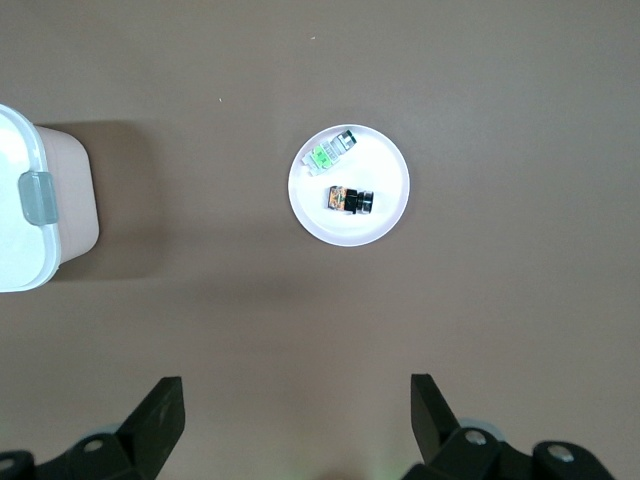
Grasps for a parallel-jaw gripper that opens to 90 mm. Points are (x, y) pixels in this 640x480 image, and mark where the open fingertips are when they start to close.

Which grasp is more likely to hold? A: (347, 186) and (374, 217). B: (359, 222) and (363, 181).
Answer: B

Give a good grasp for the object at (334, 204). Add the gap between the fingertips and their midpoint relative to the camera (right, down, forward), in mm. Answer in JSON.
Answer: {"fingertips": [[347, 218], [352, 182]], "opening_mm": 57, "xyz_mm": [43, -64, 605]}

